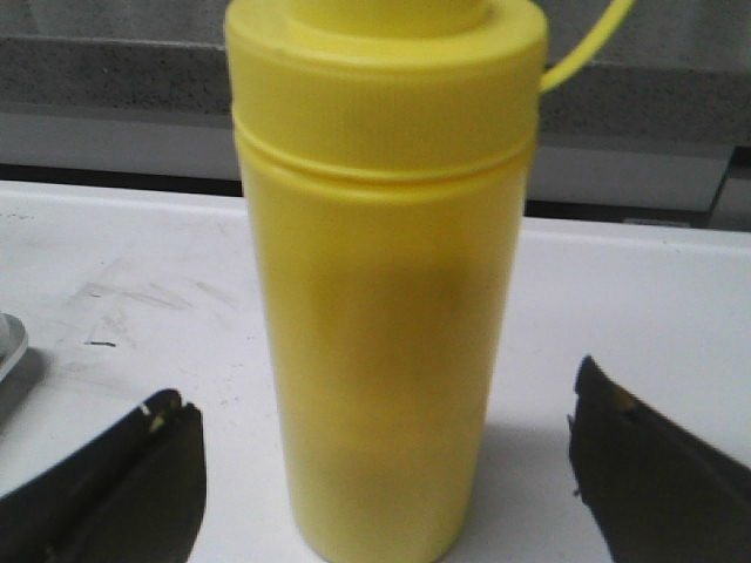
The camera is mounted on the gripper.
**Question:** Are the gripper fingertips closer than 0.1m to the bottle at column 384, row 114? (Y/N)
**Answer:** Y.

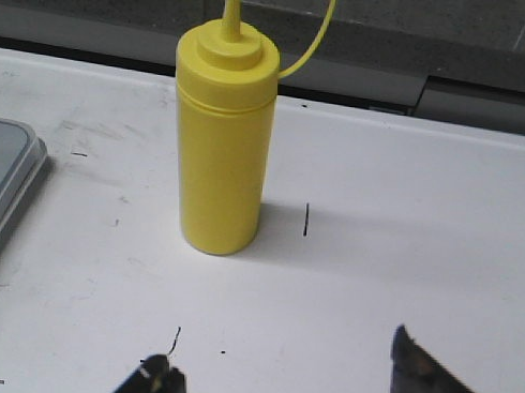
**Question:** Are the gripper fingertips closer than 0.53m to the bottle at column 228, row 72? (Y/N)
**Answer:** Y.

